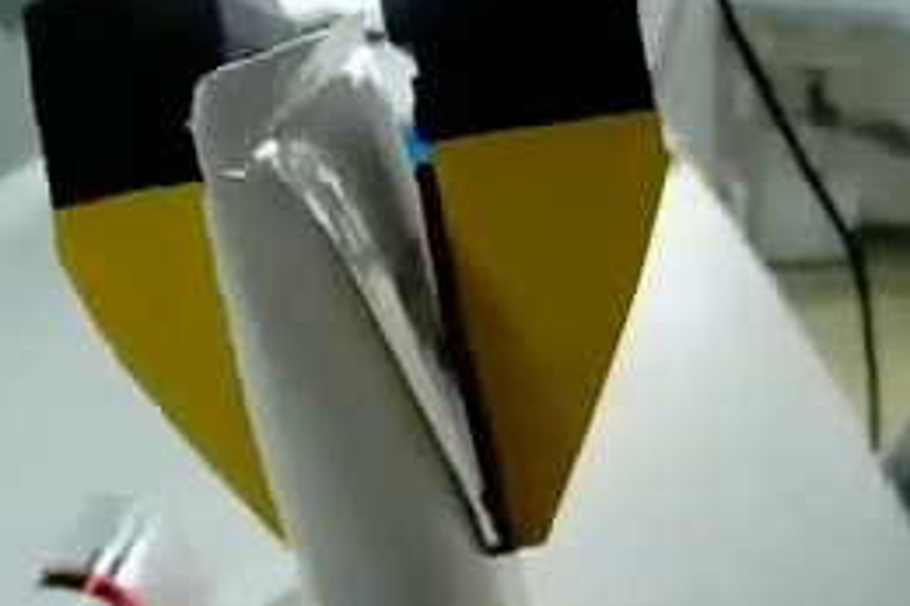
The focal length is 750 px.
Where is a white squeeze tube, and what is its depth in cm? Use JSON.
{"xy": [379, 439], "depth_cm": 6.7}
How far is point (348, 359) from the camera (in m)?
0.064
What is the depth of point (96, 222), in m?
0.067
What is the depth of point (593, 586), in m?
0.242
